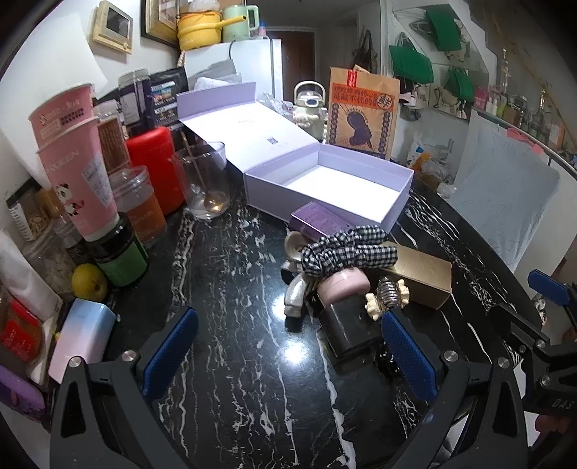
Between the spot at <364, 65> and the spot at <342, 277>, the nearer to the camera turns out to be the spot at <342, 277>.
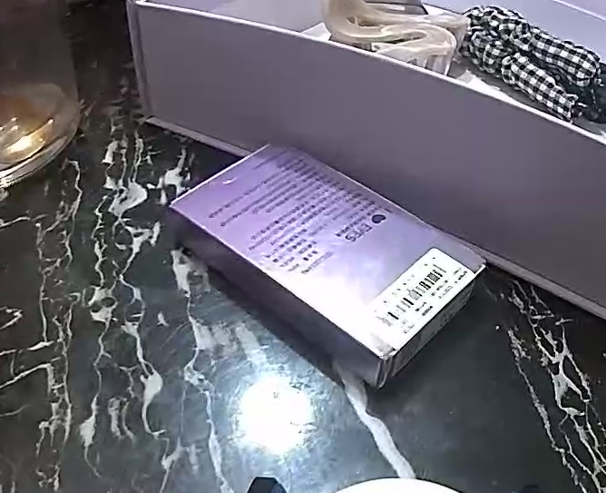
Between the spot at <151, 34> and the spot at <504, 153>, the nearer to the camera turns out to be the spot at <504, 153>.
